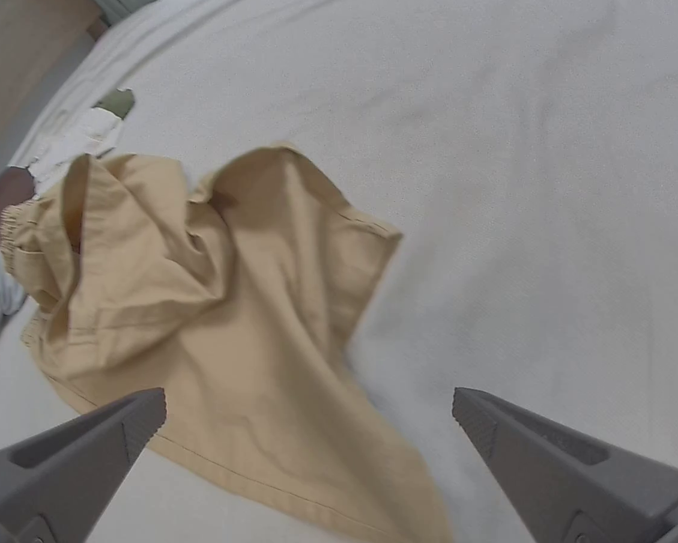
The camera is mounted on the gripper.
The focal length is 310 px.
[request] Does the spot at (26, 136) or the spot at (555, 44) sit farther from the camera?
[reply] The spot at (26, 136)
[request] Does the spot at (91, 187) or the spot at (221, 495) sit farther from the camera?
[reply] The spot at (91, 187)
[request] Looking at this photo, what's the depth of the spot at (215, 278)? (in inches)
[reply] 8.8 inches
